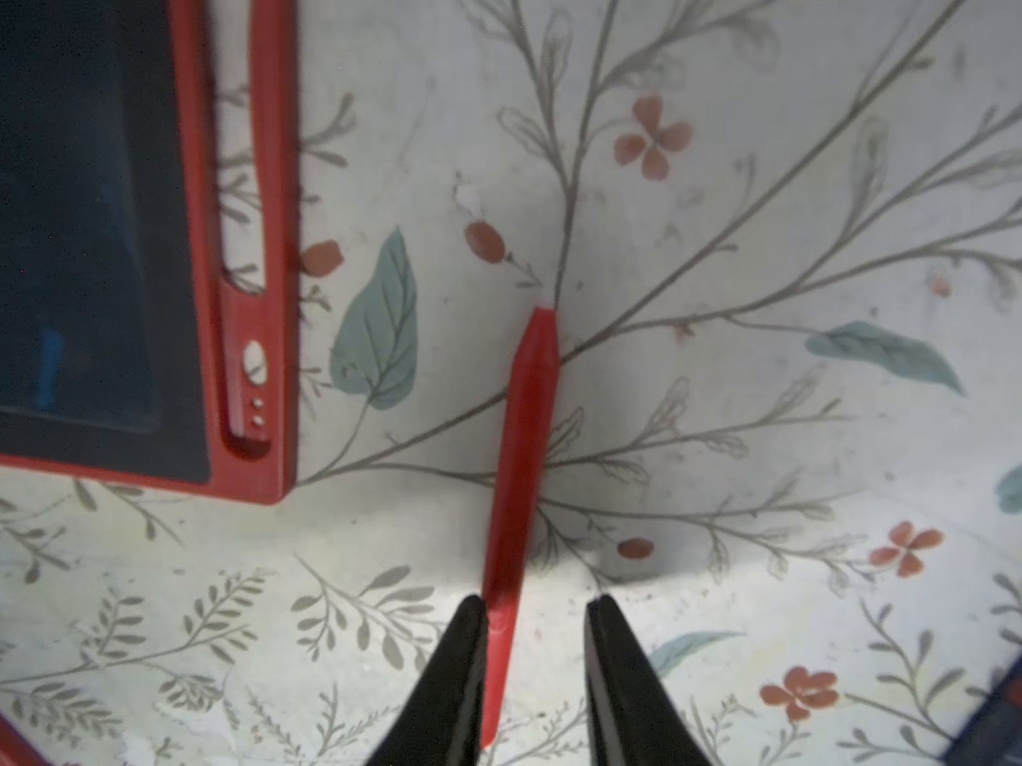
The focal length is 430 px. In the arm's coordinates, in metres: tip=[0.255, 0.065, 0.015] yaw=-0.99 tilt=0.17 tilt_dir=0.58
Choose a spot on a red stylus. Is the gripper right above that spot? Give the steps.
Red stylus: at (520, 464)
Spot straight below the gripper: (546, 590)
Gap right in the picture ≈ -0.006 m
Gap up in the picture ≈ 0.034 m
Picture right, in the arm's axes = (cos(yaw), sin(yaw)) = (cos(-0.99), sin(-0.99)) = (0.549, -0.836)
Picture up, in the arm's axes = (-sin(yaw), cos(yaw)) = (0.836, 0.549)
Move = gap right × picture right + gap up × picture up = -0.006 × (0.549, -0.836) + 0.034 × (0.836, 0.549) = (0.025, 0.024) m
Target = tip + move = (0.255, 0.065) + (0.025, 0.024) = (0.280, 0.089) m
Length of the move = √(0.025² + 0.024²) = 0.035 m
Lined up (within 0.02 m)? 0.035 ≥ 0.02, so no
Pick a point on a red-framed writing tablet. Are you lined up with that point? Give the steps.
Red-framed writing tablet: at (48, 232)
Spot straight below the gripper: (546, 590)
Gap right in the picture ≈ -0.090 m
Gap up in the picture ≈ 0.076 m
Picture right, in the arm's axes = (cos(yaw), sin(yaw)) = (cos(-0.99), sin(-0.99)) = (0.549, -0.836)
Picture up, in the arm's axes = (-sin(yaw), cos(yaw)) = (0.836, 0.549)
Move = gap right × picture right + gap up × picture up = -0.090 × (0.549, -0.836) + 0.076 × (0.836, 0.549) = (0.014, 0.117) m
Target = tip + move = (0.255, 0.065) + (0.014, 0.117) = (0.269, 0.182) m
Length of the move = √(0.014² + 0.117²) = 0.118 m
Lined up (within 0.02 m)? 0.118 ≥ 0.02, so no
